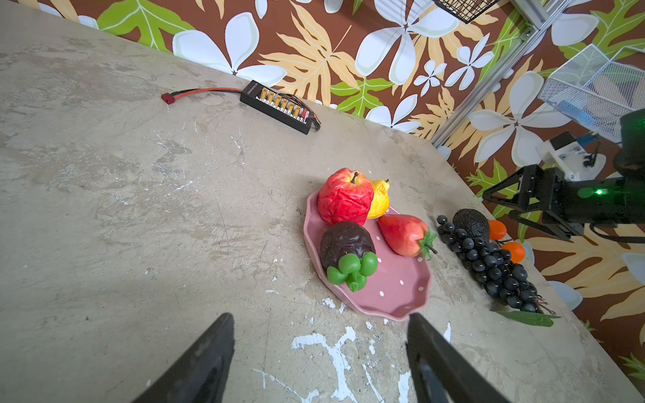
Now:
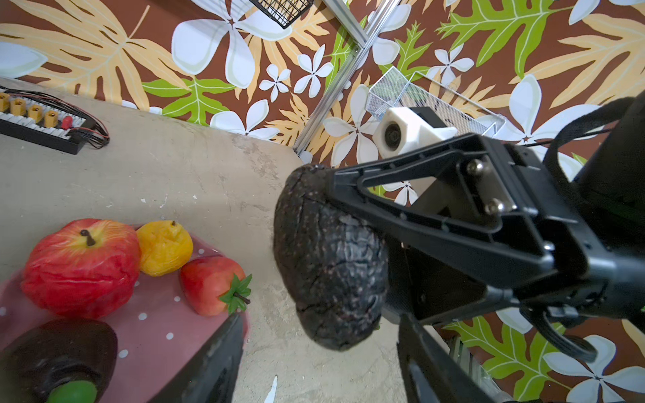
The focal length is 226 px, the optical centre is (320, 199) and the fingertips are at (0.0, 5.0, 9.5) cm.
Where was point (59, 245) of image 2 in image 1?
[342, 180]
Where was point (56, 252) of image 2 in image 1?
[343, 183]
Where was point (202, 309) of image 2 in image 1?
[401, 247]
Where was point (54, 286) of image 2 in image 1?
[344, 202]
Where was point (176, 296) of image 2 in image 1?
[377, 236]
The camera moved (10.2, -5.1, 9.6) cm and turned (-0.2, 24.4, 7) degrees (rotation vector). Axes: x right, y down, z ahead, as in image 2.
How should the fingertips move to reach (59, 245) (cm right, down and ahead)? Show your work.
In image 1: (342, 180)
Lens distortion: small
With the camera's turn undone = (342, 180) rotated by (0.2, -24.4, -7) degrees = (240, 182)
Shift in x = 240 - 59 = 181 px
Pixels from centre = 240 - 320 = -80 px
Depth = (focal length × move right - pixels from centre × move ahead) / shift = (226 × 10.2 - (-80) × 9.6) / 181 = (2305.2 - (-768)) / 181 = 3073.2 / 181 = 17.0 cm
Right of the camera ≈ -19.7 cm
Down from the camera ≈ 3.3 cm
From the fingertips = (right, down, depth) - fingertips = (-19.7, 3.3, 17.0) - (0.0, 5.0, 9.5) = (-19.7, -1.7, 7.5) cm
Between the fingers? no
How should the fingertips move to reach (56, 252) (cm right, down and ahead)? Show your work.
In image 1: (343, 183)
Lens distortion: small
With the camera's turn undone = (343, 183) rotated by (0.2, -24.4, -7) degrees = (242, 185)
Shift in x = 242 - 56 = 186 px
Pixels from centre = 242 - 320 = -78 px
Depth = (focal length × move right - pixels from centre × move ahead) / shift = (226 × 10.2 - (-78) × 9.6) / 186 = (2305.2 - (-748.8)) / 186 = 3054 / 186 = 16.4 cm
Right of the camera ≈ -19.2 cm
Down from the camera ≈ 3.7 cm
From the fingertips = (right, down, depth) - fingertips = (-19.2, 3.7, 16.4) - (0.0, 5.0, 9.5) = (-19.2, -1.3, 6.9) cm
Between the fingers? no
